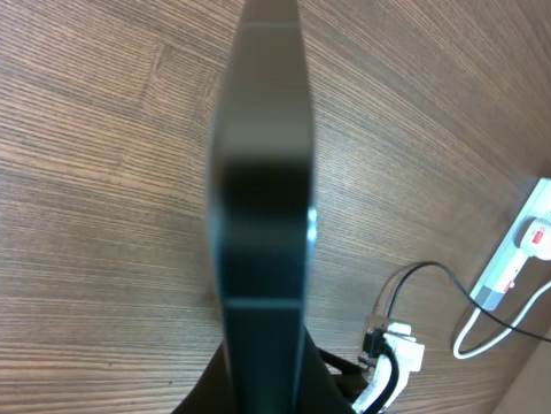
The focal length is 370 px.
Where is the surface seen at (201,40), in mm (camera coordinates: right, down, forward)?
(-47, -106, 236)

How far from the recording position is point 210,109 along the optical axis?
25.6cm

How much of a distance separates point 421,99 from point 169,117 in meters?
0.239

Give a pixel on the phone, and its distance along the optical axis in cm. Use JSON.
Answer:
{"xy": [264, 197], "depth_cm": 4.4}

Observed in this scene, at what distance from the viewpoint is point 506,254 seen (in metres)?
0.535

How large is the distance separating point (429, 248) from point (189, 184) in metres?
0.320

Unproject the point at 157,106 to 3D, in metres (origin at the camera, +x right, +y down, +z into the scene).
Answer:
(-0.076, -0.065, 0.238)

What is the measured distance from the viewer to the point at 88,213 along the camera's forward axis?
242 millimetres

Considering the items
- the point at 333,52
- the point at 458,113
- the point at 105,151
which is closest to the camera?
the point at 105,151

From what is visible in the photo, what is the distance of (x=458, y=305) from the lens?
0.553 m

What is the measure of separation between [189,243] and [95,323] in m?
0.091

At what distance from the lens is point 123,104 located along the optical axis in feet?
0.746

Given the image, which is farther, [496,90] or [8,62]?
[496,90]

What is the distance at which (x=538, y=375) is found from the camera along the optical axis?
2.616ft

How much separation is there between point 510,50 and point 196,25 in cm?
33.8

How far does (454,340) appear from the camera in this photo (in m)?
0.591

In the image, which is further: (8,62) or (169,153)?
(169,153)

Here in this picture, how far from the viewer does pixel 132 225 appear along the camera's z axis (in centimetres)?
25.9
